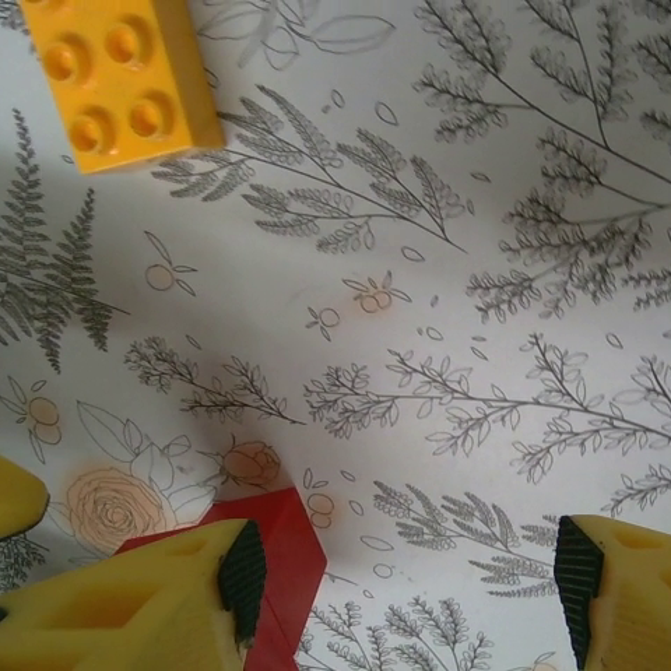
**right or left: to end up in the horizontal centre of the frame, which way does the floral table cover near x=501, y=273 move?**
Left.

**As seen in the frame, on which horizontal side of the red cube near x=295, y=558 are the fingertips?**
Right.

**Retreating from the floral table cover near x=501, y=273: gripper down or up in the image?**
Down.

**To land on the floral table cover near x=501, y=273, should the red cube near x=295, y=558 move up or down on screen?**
Up.

